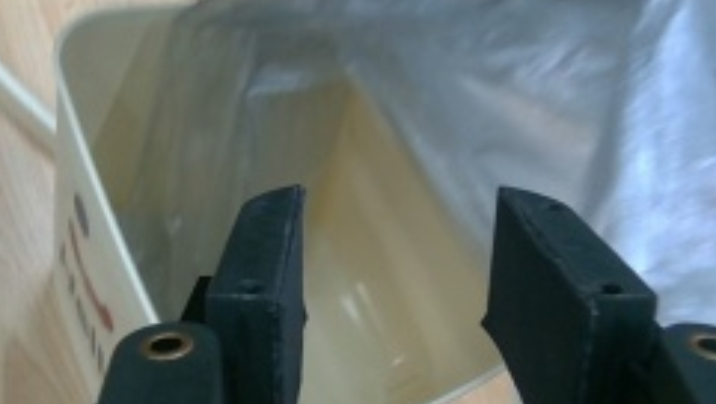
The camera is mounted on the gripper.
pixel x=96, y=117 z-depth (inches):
9.3
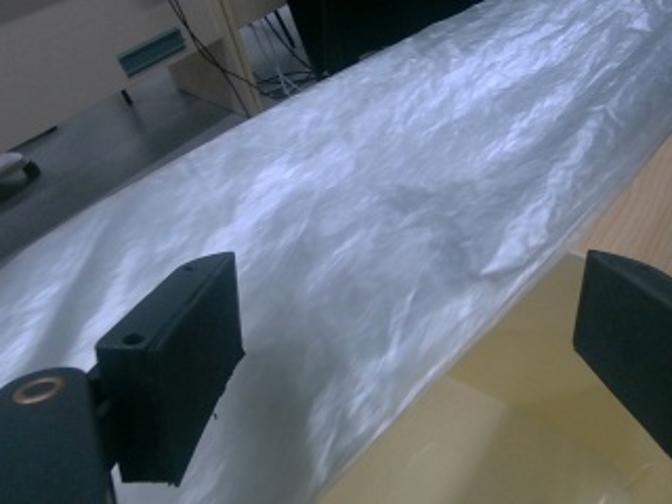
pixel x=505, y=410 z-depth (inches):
10.7
